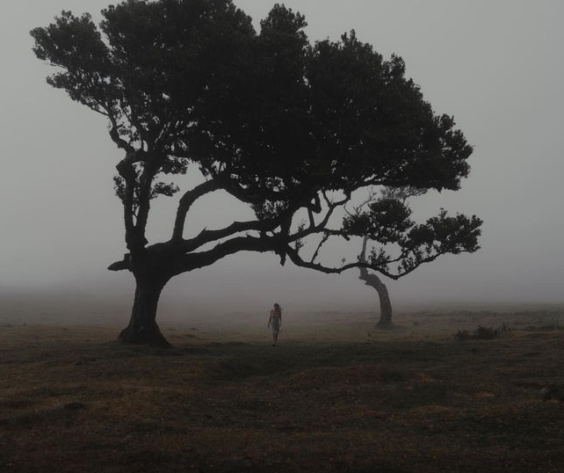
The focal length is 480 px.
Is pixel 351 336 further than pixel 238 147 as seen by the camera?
Yes

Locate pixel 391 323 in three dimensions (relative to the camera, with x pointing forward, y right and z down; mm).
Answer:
(44334, 10114, 8085)

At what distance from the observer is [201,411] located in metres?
12.6

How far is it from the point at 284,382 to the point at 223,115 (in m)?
13.2

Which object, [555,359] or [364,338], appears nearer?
[555,359]

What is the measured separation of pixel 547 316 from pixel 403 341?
2805cm

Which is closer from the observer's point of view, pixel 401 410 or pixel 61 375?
pixel 401 410

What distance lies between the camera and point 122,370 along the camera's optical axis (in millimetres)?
17442

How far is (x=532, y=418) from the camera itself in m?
10.8

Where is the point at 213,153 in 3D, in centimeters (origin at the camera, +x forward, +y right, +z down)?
(2431, -353, -425)

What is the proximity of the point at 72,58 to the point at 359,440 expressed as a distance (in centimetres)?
2193

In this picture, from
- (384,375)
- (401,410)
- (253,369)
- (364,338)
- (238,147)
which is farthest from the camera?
(364,338)

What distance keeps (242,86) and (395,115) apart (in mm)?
7086

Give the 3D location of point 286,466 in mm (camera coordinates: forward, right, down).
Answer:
(8359, 84, 4027)

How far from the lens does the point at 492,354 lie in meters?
20.4

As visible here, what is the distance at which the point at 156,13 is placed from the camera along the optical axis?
866 inches

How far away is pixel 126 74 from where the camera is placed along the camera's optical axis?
2179cm

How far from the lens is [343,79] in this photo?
20.9 metres

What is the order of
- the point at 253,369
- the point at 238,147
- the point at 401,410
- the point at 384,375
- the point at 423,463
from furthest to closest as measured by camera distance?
the point at 238,147, the point at 253,369, the point at 384,375, the point at 401,410, the point at 423,463

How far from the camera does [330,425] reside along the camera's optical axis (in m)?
11.3

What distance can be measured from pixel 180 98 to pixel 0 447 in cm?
1631

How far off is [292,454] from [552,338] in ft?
69.0

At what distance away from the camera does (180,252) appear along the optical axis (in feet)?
83.8
